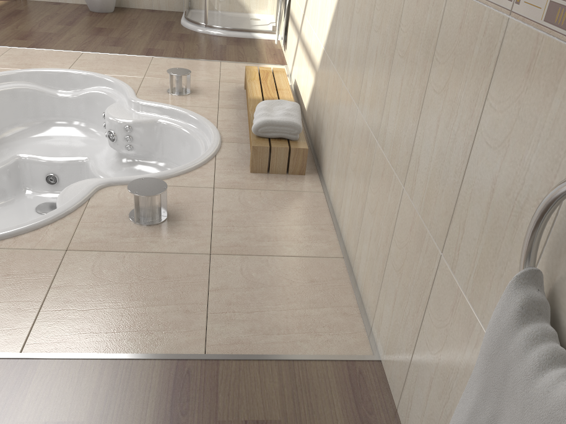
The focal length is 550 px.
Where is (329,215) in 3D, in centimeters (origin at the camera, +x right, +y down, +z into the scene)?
(19, 1, 230)

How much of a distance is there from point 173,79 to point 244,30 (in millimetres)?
1680

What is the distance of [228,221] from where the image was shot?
2178 millimetres

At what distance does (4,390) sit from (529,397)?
124 centimetres

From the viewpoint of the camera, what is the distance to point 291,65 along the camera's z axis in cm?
395

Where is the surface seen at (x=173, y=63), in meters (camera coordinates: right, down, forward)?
(-0.79, -1.08, 3.96)

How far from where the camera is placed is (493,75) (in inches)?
39.2

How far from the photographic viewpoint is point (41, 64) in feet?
12.0

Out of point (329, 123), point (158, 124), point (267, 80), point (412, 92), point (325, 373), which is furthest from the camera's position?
point (267, 80)

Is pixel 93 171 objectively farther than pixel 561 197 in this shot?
Yes

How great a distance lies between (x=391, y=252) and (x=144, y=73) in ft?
8.81

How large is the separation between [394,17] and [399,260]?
702mm

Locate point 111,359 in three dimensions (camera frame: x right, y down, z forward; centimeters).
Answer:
(-47, 40, 151)

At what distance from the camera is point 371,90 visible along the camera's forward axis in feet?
5.93

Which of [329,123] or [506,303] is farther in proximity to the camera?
[329,123]

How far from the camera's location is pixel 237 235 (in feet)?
6.89

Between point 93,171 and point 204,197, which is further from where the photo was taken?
point 93,171

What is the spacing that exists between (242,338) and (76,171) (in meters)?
2.23

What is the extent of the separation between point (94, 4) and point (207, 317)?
432 centimetres

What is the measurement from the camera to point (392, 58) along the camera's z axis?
5.24 ft

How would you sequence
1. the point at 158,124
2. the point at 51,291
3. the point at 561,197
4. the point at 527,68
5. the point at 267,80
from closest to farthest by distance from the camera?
the point at 561,197 → the point at 527,68 → the point at 51,291 → the point at 158,124 → the point at 267,80

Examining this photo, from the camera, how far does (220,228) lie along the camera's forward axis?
213 cm

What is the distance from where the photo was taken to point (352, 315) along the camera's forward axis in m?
1.76
